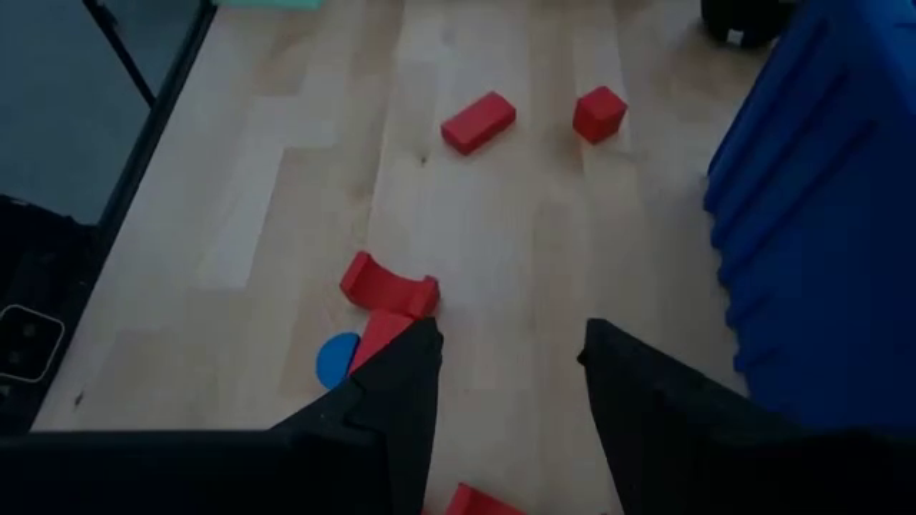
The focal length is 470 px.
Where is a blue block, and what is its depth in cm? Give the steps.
Pixel: (338, 349)
Edges: (324, 385), (343, 334)
Span in pixels = sqrt((343 - 324)^2 + (385 - 334)^2) = 54 px
Real span: about 3.3 cm
Distance = focal length * real span / span in pixels = 470 * 3.3 / 54 = 28.7 cm
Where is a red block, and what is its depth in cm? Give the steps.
Pixel: (488, 116)
Edges: (449, 143), (507, 102)
Span in pixels = sqrt((507 - 449)^2 + (143 - 102)^2) = 71 px
Real span: about 6.4 cm
Distance = focal length * real span / span in pixels = 470 * 6.4 / 71 = 42.4 cm
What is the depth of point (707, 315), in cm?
32.7
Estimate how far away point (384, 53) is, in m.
0.457
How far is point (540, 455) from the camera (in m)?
0.289
